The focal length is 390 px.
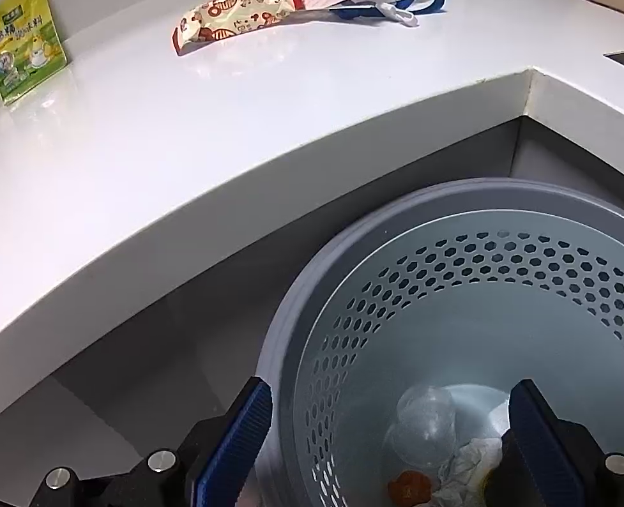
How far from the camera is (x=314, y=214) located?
194 mm

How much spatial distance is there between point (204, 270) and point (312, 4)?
0.260 m

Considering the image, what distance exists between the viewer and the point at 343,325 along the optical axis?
228 millimetres

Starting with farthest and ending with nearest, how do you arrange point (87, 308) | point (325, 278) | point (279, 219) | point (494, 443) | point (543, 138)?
1. point (494, 443)
2. point (543, 138)
3. point (325, 278)
4. point (279, 219)
5. point (87, 308)

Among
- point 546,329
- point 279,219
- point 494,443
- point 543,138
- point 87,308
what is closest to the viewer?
point 87,308

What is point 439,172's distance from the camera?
0.230 meters

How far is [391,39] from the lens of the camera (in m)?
0.241

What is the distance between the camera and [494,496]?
278 millimetres

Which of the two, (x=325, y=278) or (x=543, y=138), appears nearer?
(x=325, y=278)

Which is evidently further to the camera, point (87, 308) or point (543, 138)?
point (543, 138)

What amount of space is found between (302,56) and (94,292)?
18.8 centimetres

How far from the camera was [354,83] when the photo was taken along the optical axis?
193 millimetres

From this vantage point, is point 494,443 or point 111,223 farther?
point 494,443

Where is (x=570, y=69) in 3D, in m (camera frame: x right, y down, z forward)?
(0.157, -0.123, 0.190)

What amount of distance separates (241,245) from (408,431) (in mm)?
265

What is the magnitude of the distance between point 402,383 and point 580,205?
20.2 centimetres

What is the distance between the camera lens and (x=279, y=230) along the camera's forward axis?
0.624ft

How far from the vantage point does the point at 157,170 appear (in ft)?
0.549

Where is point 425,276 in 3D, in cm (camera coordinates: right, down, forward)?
(7.7, 1.6, 25.8)

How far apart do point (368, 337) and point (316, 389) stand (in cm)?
6.8

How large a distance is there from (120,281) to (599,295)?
0.291 metres

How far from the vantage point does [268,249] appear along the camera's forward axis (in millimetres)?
194

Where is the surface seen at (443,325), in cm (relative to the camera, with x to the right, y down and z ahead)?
(10.3, 5.7, 29.3)
